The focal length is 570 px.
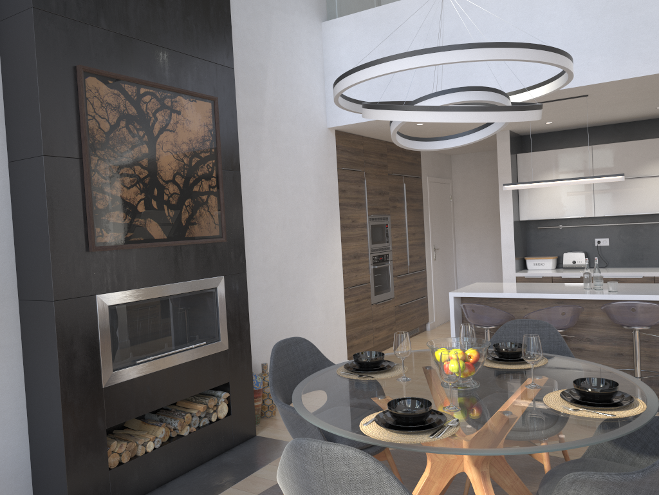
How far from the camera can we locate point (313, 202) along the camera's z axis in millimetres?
5516

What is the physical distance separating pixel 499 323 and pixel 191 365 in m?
2.60

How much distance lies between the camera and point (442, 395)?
2.38 m

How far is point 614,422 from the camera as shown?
1.97 metres

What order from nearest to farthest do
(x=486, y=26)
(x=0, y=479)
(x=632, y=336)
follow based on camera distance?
(x=0, y=479) < (x=632, y=336) < (x=486, y=26)

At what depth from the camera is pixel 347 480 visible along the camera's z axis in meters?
1.59

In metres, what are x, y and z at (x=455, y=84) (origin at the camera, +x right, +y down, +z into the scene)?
(1.11, -1.44, 5.04)

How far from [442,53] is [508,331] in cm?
194

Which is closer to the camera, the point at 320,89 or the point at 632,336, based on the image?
the point at 632,336

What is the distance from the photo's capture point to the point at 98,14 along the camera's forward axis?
3159 millimetres

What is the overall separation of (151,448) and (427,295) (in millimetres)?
5120

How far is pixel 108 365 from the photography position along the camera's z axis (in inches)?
124

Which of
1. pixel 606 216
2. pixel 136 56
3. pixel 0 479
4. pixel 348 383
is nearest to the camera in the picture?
pixel 348 383

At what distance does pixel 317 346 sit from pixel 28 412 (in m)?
2.86

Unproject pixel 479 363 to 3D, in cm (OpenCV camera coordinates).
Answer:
(64, 49, 243)

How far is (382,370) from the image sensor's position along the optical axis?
2756 mm

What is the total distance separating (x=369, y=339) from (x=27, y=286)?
13.2 feet

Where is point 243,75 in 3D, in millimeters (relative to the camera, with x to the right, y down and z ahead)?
(-705, -1407, 4684)

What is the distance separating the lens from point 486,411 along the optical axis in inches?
84.8

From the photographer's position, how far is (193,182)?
3711 mm

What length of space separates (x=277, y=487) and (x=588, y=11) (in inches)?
163

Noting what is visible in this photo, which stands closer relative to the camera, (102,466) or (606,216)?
(102,466)

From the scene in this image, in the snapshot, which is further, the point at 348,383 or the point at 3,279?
the point at 3,279
